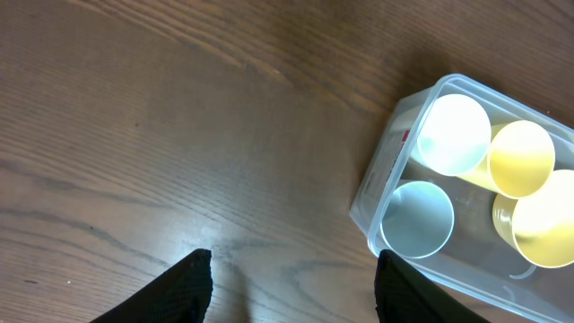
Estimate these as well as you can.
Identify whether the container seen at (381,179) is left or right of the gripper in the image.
My answer: right.
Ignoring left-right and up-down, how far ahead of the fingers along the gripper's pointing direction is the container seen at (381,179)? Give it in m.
Estimated 0.187m.
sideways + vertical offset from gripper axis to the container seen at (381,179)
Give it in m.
The gripper should go 0.094m to the right and 0.074m down.
